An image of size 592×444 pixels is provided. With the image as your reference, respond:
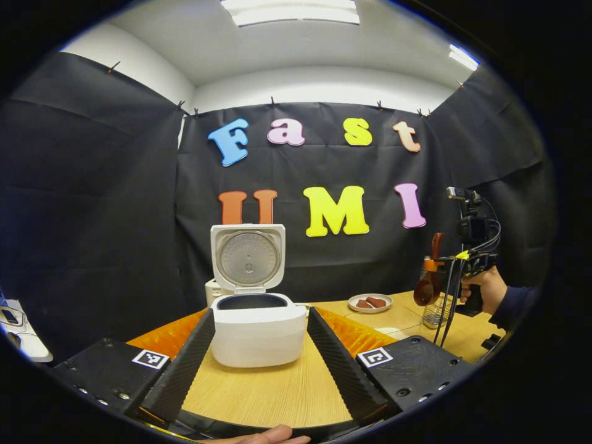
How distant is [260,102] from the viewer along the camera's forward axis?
115.0cm

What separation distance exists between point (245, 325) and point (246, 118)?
4.318ft

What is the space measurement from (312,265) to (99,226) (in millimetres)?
1078

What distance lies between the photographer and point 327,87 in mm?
1267

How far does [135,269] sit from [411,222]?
1.522 meters

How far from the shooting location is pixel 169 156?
0.939 m

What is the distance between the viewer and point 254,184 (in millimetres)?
1098

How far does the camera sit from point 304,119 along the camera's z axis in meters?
1.151

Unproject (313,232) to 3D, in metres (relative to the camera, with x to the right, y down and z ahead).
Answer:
(0.098, 0.063, 1.081)

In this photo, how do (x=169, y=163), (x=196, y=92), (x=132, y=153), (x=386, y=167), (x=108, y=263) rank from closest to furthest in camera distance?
1. (x=108, y=263)
2. (x=132, y=153)
3. (x=169, y=163)
4. (x=386, y=167)
5. (x=196, y=92)

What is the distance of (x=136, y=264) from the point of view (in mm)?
688

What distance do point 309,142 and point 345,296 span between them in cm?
105.5

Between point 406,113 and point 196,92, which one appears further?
point 196,92

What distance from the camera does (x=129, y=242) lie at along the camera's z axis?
2.182ft

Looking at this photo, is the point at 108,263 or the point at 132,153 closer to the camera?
the point at 108,263

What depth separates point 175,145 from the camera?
983 mm

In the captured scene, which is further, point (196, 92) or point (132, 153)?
point (196, 92)

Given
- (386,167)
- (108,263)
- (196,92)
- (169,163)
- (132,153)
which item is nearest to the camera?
(108,263)

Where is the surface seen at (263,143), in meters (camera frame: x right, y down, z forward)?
(-0.190, -0.551, 1.120)

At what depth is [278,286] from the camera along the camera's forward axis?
1014 millimetres

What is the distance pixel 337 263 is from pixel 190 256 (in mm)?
837

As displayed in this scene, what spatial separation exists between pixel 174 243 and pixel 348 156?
120.5cm

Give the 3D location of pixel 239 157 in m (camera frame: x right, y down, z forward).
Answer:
(-0.333, -0.450, 1.105)
